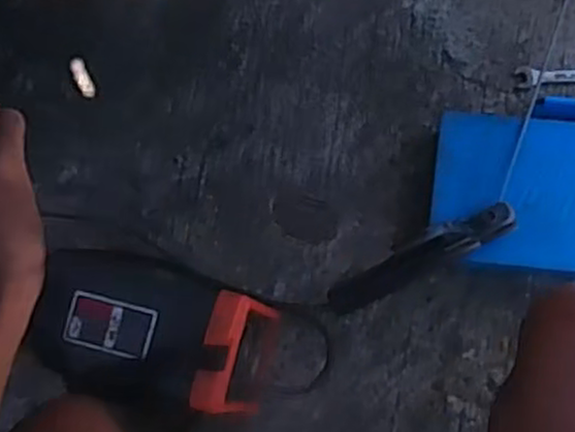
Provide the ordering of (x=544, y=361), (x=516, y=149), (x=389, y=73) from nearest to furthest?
1. (x=544, y=361)
2. (x=516, y=149)
3. (x=389, y=73)

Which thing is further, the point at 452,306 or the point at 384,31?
the point at 384,31

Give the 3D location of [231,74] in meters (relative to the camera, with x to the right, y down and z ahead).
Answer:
(-0.062, -0.158, 0.868)

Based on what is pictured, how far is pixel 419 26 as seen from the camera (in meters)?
0.840

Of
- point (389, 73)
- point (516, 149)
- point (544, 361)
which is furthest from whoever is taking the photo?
point (389, 73)

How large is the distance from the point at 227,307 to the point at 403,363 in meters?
0.225

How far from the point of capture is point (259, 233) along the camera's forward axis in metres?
0.819

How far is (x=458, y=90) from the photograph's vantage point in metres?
0.814

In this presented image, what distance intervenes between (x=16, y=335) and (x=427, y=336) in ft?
1.492

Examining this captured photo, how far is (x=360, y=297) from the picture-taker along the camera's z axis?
0.715 metres

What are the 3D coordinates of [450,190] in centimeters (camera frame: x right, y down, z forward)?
(16.6, -2.5, 75.2)

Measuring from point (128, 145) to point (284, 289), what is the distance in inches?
9.74

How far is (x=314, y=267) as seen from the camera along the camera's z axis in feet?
2.602

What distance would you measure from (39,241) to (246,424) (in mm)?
397

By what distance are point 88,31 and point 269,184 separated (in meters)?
0.284

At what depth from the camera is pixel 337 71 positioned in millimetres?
843

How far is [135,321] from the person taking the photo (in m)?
0.651

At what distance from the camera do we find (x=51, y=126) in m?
0.886

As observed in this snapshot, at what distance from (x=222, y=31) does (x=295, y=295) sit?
1.042 feet

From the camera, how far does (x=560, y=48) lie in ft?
2.648

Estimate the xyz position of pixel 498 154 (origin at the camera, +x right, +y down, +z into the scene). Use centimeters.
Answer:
(21.2, -6.1, 74.6)

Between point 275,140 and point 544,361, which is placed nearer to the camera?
point 544,361

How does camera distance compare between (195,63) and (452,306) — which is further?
(195,63)
